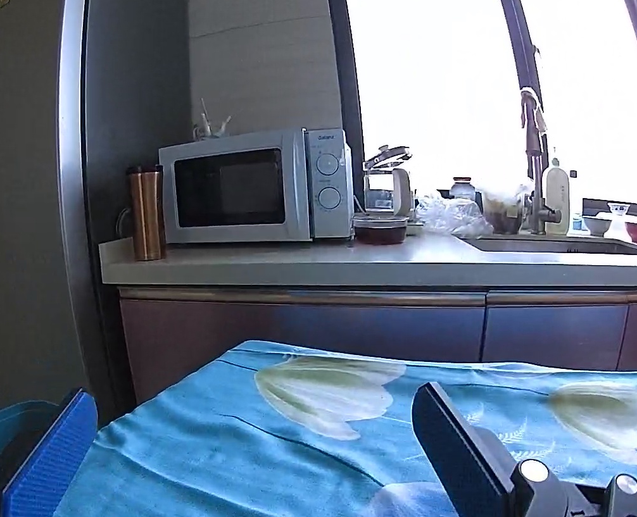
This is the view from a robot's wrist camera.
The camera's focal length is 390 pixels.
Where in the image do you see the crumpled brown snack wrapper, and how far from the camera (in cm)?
There isn't a crumpled brown snack wrapper in this view.
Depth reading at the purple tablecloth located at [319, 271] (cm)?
There isn't a purple tablecloth in this view.
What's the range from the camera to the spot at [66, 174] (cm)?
approximately 63 centimetres
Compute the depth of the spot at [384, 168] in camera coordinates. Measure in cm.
approximately 110 centimetres
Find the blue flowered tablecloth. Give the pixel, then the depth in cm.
[313, 510], 22 centimetres
